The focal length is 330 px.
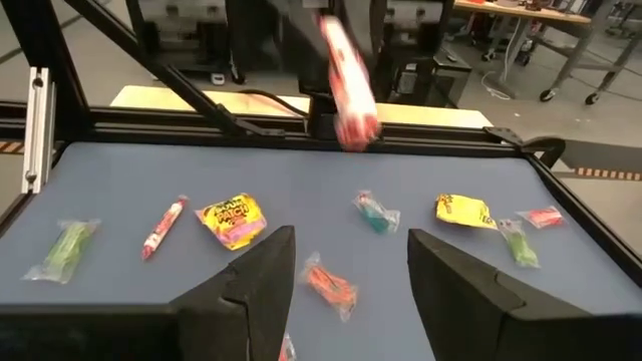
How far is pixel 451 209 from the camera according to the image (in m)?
0.42

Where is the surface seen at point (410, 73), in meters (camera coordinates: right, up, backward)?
(0.554, 0.691, -2.066)

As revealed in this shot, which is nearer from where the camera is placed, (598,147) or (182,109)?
(182,109)

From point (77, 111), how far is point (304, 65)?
442 mm

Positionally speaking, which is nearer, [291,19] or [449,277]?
[449,277]

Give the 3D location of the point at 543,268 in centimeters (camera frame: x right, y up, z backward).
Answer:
(26.8, -10.5, -39.4)

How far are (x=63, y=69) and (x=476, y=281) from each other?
1.677 ft

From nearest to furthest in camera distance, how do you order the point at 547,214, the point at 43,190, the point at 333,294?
the point at 333,294 < the point at 43,190 < the point at 547,214

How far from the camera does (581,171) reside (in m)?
2.23

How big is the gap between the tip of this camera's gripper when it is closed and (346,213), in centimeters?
31.2

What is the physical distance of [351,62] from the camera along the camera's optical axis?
0.379 feet

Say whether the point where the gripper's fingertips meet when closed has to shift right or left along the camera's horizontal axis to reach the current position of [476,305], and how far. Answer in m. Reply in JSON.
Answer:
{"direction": "right", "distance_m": 0.021}

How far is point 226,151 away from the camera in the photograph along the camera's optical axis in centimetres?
48.2

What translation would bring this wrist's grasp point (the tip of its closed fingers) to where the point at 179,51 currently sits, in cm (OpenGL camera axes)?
(-9.3, 9.3, -7.6)

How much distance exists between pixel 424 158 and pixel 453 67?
176.1cm

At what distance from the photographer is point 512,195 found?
0.49m

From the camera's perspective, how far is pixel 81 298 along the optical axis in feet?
0.95

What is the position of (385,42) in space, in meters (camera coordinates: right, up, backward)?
(0.041, 0.092, -0.215)

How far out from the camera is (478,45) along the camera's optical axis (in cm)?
397.8

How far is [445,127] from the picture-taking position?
1.975 feet

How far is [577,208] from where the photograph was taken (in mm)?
475

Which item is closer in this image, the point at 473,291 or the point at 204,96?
the point at 473,291

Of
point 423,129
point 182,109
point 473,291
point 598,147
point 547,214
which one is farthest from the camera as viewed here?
point 598,147

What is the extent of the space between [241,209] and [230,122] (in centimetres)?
16.1

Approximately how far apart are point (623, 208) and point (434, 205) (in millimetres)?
2284

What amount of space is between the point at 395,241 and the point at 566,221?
277mm

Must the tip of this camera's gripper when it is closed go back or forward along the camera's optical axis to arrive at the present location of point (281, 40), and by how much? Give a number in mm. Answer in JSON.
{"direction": "forward", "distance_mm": 37}
